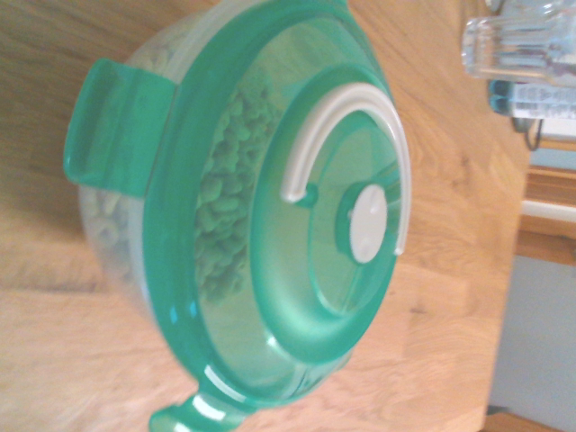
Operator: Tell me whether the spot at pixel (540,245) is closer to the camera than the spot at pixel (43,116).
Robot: No
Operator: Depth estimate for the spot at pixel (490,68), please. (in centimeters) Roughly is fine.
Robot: About 62 cm
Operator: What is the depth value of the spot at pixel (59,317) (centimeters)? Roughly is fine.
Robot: About 25 cm
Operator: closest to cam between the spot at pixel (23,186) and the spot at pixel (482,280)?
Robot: The spot at pixel (23,186)
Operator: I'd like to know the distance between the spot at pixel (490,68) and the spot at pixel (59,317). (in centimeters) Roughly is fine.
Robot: About 53 cm
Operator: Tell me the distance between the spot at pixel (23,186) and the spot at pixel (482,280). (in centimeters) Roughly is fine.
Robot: About 73 cm
